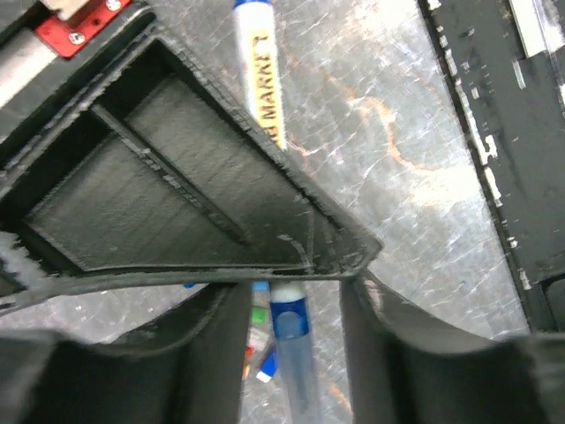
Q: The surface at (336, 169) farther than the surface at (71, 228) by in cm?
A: 19.0 centimetres.
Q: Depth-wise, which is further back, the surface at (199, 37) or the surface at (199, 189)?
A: The surface at (199, 37).
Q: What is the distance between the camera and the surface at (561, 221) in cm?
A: 26.1 centimetres.
